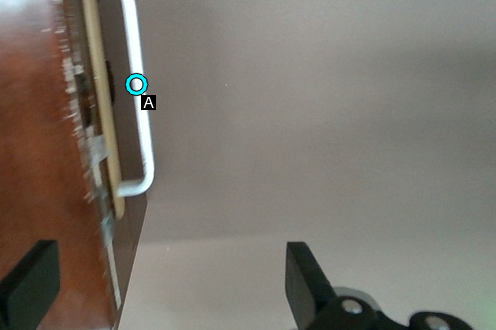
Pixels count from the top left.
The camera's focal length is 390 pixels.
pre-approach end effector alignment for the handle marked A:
Left 3.5 centimetres, up 7.5 centimetres.
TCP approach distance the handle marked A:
13.3 centimetres.
